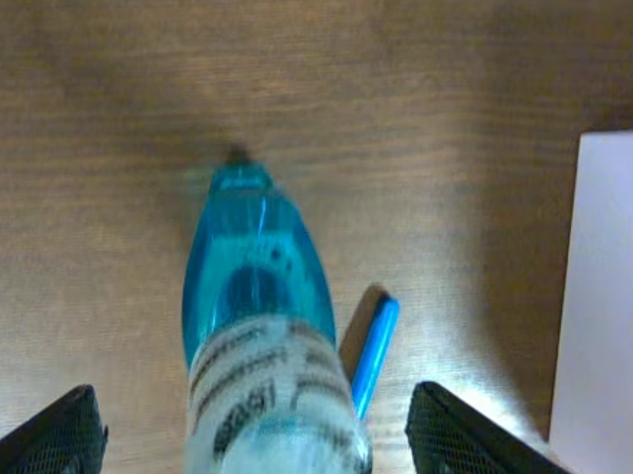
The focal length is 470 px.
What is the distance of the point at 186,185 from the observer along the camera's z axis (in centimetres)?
23.2

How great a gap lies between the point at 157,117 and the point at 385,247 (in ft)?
0.444

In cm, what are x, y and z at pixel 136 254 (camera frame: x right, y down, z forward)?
(-9.4, 0.9, 23.4)

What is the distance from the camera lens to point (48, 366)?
0.238 meters

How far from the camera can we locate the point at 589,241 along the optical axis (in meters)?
0.260

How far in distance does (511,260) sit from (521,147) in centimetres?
6.1

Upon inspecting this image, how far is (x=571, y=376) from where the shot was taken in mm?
280

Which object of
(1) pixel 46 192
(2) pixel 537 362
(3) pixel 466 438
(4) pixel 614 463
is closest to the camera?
(3) pixel 466 438

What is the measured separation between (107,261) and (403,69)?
0.585 feet

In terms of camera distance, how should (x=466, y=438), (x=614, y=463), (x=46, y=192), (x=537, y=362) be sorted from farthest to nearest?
(x=537, y=362) → (x=614, y=463) → (x=46, y=192) → (x=466, y=438)

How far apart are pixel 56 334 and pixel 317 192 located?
0.520 feet

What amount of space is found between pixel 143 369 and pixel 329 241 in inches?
4.88

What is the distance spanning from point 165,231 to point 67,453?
0.170m

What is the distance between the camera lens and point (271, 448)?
0.071 meters

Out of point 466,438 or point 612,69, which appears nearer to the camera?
point 466,438

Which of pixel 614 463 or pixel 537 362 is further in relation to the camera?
pixel 537 362

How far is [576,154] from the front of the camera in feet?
0.869

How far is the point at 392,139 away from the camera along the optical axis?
0.246 m

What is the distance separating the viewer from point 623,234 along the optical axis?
0.780ft

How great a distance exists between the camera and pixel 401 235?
0.845 ft

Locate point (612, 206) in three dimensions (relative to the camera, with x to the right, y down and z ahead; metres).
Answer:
(0.142, -0.014, 0.243)

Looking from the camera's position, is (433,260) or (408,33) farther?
(433,260)

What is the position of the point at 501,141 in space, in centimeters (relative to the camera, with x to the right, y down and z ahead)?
(9.5, -4.9, 25.6)
